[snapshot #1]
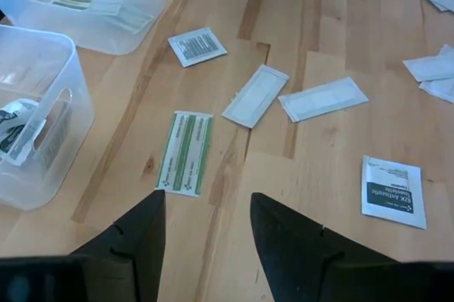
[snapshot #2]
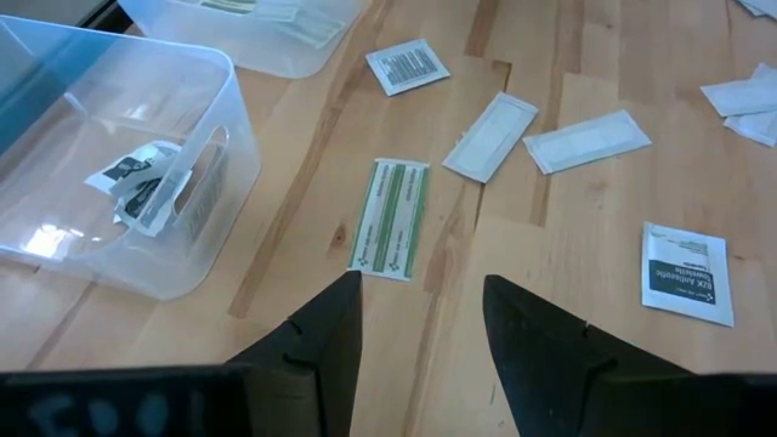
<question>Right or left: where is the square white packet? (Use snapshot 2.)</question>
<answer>right</answer>
